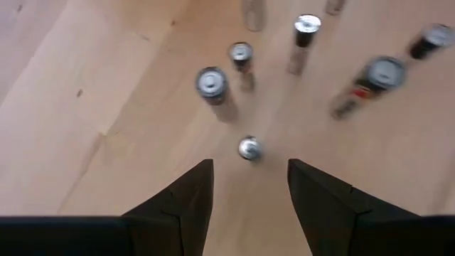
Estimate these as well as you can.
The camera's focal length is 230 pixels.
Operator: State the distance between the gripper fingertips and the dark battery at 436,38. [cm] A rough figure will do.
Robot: The distance separating the dark battery at 436,38 from the fingertips is 9 cm.
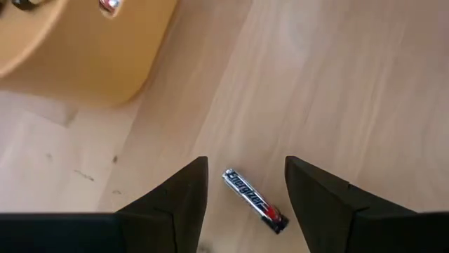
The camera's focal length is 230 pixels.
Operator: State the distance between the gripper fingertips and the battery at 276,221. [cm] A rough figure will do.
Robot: The distance separating the battery at 276,221 from the fingertips is 4 cm.
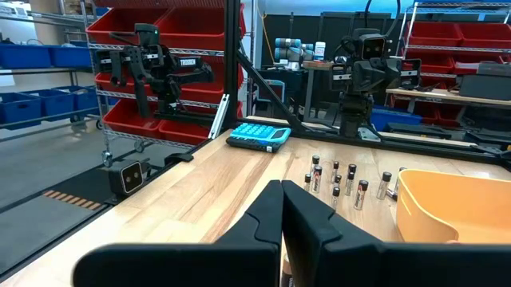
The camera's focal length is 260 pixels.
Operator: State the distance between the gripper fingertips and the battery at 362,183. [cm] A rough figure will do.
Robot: The distance separating the battery at 362,183 from the fingertips is 34 cm.
